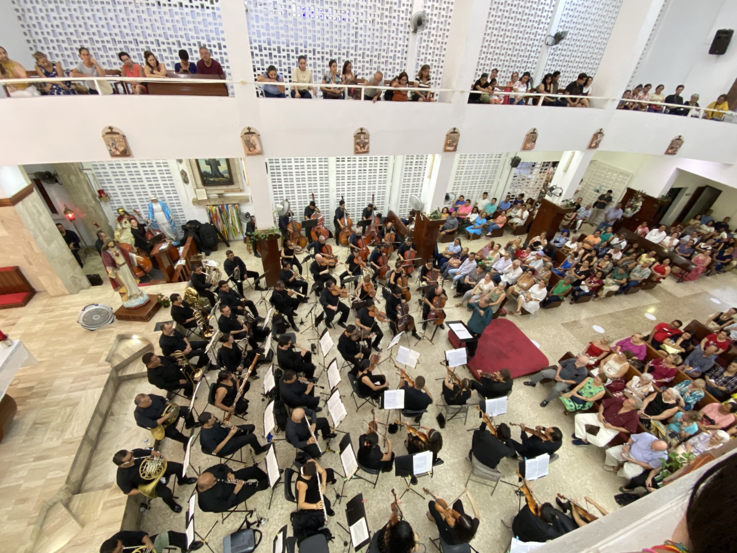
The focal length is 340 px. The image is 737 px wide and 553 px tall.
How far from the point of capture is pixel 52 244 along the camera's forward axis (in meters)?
7.83

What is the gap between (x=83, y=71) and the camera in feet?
23.4

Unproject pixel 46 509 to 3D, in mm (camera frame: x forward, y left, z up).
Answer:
(4645, 4376, -3173)

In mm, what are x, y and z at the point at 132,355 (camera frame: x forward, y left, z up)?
(6922, 4776, -1611)

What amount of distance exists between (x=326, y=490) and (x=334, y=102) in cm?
789

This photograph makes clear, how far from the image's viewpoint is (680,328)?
336 inches

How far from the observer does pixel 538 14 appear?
1052cm

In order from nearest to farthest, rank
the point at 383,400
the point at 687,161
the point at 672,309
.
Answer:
the point at 383,400 < the point at 672,309 < the point at 687,161

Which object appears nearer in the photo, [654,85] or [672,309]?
[672,309]

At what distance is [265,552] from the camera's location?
4.66 metres

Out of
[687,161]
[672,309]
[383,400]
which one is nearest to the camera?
[383,400]

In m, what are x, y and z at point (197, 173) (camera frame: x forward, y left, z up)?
(10.39, 5.21, 3.12)

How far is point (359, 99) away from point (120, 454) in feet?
27.8

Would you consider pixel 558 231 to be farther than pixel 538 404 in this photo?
Yes

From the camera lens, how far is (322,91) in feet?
28.5

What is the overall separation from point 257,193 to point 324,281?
2809mm

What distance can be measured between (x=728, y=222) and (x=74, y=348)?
21.1 meters

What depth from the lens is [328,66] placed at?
957 centimetres

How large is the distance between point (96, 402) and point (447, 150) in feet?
31.8

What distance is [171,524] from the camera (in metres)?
4.95

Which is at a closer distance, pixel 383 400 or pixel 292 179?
pixel 383 400

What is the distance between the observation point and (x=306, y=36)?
355 inches

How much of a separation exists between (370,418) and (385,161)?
8.84m
